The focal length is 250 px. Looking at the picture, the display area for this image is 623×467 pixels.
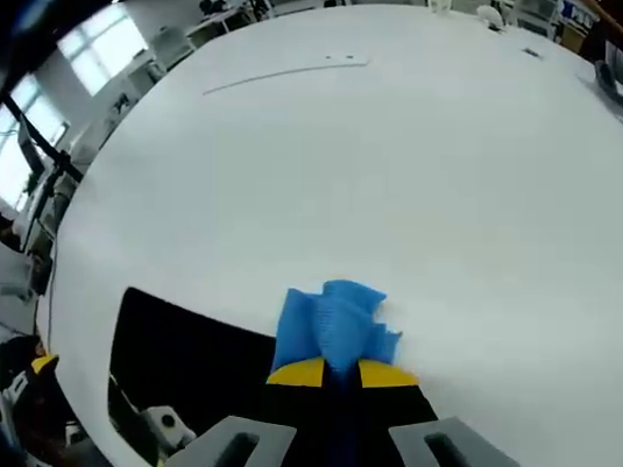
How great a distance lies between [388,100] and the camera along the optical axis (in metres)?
0.226

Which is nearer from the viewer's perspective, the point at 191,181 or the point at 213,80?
the point at 191,181

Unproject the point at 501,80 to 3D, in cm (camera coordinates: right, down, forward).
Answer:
(25.9, -22.4, 21.6)

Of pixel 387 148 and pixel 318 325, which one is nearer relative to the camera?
pixel 318 325

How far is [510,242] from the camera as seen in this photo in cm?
12.8

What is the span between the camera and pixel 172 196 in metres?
0.241

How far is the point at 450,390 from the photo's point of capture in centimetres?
10.1

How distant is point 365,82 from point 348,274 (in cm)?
24.0

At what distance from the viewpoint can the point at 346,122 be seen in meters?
0.220

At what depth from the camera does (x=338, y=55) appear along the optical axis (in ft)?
1.036

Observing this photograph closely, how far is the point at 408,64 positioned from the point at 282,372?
37.0cm

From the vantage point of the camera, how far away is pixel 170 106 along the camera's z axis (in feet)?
1.353

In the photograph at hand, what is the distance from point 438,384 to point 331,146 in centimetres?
20.1

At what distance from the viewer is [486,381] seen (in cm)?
9.6

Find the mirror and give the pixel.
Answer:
(186, 355)

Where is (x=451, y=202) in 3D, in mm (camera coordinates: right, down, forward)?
(100, -24, 155)

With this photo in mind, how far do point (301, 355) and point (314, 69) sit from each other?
1.177 ft

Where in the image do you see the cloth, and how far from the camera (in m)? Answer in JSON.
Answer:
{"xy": [335, 322], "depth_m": 0.107}

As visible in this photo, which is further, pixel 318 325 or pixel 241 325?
pixel 241 325
